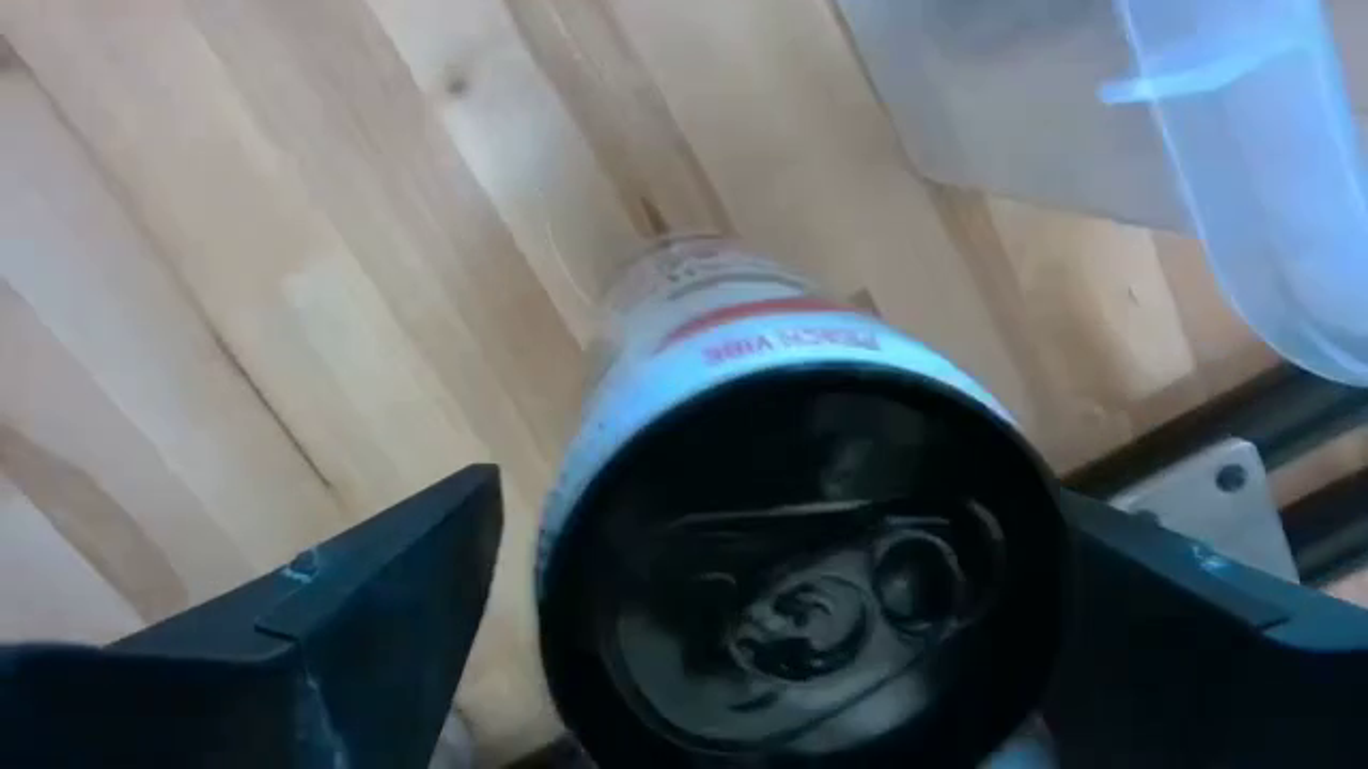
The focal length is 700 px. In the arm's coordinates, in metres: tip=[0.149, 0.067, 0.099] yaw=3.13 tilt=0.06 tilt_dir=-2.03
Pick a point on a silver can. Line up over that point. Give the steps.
Silver can: pixel (802, 503)
Spot straight below the gripper: (747, 499)
Error right in the picture ≈ 0.003 m
Error up in the picture ≈ 0.013 m
Picture right, in the arm's axes = (cos(yaw), sin(yaw)) = (cos(3.13), sin(3.13)) = (-1.000, 0.012)
Picture up, in the arm's axes = (-sin(yaw), cos(yaw)) = (-0.012, -1.000)
Move = error right * picture right + error up * picture up = 0.003 * (-1.000, 0.012) + 0.013 * (-0.012, -1.000) = (-0.003, -0.013) m
New position = tip + move = (0.149, 0.067) + (-0.003, -0.013) = (0.146, 0.054) m
Length of the move = sqrt((-0.003)^2 + (-0.013)^2) = 0.013 m
Lined up before the move (within 0.02 m)? 0.013 < 0.02, so yes
